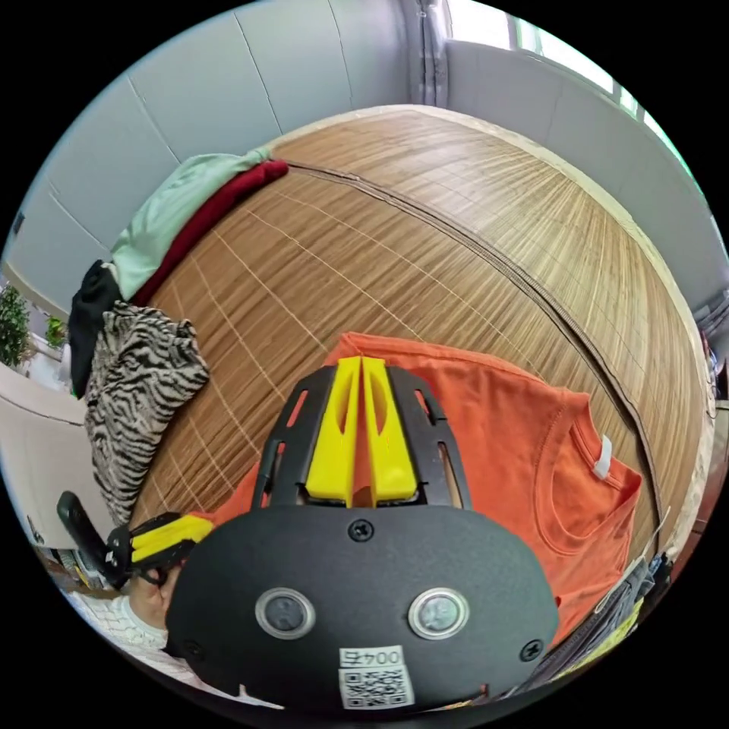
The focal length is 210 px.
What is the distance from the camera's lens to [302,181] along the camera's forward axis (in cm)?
26.8

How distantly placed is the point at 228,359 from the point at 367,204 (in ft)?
0.832

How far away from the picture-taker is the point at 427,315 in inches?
7.16

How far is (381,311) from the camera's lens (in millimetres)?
187

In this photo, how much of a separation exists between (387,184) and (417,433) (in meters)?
0.339

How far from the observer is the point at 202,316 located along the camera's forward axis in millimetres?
213

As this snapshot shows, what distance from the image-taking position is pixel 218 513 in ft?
0.476

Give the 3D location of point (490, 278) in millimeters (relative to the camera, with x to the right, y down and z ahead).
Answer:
(129, -94, 186)

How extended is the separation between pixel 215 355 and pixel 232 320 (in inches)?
1.69

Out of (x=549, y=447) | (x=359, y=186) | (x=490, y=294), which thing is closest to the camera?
(x=549, y=447)

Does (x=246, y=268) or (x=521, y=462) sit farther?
(x=246, y=268)

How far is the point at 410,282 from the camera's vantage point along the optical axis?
192 mm

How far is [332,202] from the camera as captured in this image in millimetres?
239

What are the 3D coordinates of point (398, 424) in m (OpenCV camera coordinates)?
(0.012, 0.022, 0.081)

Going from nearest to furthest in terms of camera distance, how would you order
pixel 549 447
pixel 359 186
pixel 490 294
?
pixel 549 447 → pixel 490 294 → pixel 359 186

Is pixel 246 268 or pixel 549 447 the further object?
pixel 246 268

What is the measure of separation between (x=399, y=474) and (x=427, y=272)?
7.51 inches

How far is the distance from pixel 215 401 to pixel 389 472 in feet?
0.654

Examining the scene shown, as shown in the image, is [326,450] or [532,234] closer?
[326,450]

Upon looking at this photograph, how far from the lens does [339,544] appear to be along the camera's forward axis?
41 millimetres

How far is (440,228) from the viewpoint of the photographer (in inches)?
8.21

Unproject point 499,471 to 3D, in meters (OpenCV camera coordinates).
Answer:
(0.108, 0.084, 0.141)

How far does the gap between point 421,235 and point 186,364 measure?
0.960 ft
